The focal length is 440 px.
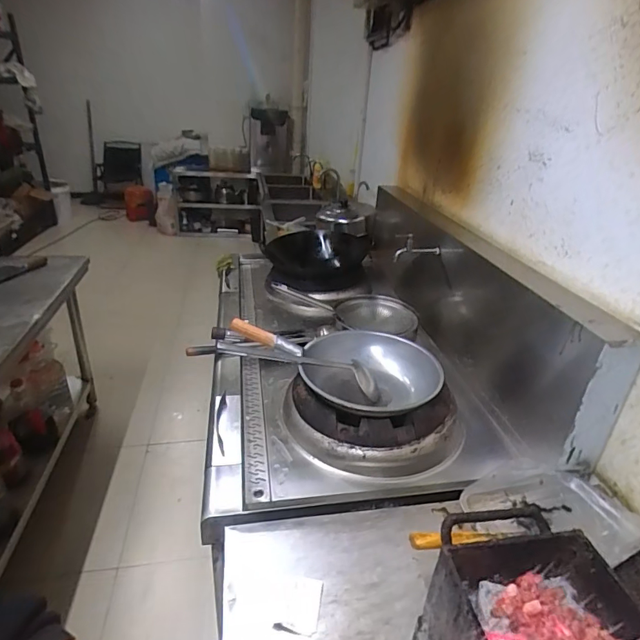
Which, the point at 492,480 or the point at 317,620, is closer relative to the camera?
the point at 317,620

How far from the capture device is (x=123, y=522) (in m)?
1.854

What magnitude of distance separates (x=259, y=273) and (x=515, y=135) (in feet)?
4.491

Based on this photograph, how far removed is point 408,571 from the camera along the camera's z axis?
75.6 cm

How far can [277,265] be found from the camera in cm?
214.0

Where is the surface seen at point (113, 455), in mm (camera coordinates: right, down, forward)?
(-982, 647, 2119)

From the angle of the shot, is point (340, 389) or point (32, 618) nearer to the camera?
point (32, 618)

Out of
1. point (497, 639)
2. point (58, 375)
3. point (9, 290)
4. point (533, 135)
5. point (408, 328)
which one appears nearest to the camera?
point (497, 639)

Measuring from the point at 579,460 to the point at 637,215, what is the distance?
0.524 meters

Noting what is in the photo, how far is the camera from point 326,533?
0.822 m

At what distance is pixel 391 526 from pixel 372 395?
0.393m

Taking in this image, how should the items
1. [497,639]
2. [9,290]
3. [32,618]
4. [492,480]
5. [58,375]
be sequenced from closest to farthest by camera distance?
1. [32,618]
2. [497,639]
3. [492,480]
4. [9,290]
5. [58,375]

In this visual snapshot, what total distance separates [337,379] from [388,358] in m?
0.166

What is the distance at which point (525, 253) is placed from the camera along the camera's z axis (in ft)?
3.801

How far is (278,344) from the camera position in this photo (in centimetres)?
118.5

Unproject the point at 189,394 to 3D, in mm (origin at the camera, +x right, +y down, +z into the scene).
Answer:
(-742, 423, 2517)

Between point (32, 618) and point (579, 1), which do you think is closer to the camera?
point (32, 618)

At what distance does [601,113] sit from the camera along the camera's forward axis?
0.885m

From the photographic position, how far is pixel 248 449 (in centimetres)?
108.3

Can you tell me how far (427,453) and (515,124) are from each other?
87.7cm

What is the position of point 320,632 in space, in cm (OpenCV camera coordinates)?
(0.2, 47.3, 67.2)

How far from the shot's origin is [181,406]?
8.013 feet

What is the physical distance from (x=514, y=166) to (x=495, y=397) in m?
0.639
